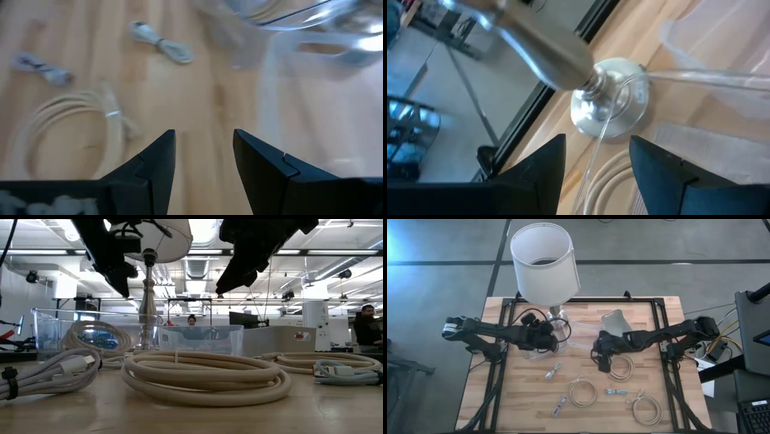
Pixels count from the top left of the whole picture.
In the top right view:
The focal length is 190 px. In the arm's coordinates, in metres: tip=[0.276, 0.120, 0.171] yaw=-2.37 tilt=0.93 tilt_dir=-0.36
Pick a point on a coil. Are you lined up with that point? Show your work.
Coil: pixel (610, 176)
Spot straight below the gripper: (658, 178)
Gap right in the picture: about -0.065 m
Gap up in the picture: about 0.008 m
Picture right, in the arm's axes = (cos(yaw), sin(yaw)) = (cos(-2.37), sin(-2.37)) = (-0.717, -0.697)
Picture up, in the arm's axes = (-sin(yaw), cos(yaw)) = (0.697, -0.717)
Move = gap right * picture right + gap up * picture up = -0.065 * (-0.717, -0.697) + 0.008 * (0.697, -0.717) = (0.052, 0.040) m
Goal = tip + move = (0.276, 0.120) + (0.052, 0.040) = (0.328, 0.160) m
Distance to move = sqrt(0.052^2 + 0.040^2) = 0.066 m
Lined up (within 0.02 m)? 0.066 >= 0.02, so no
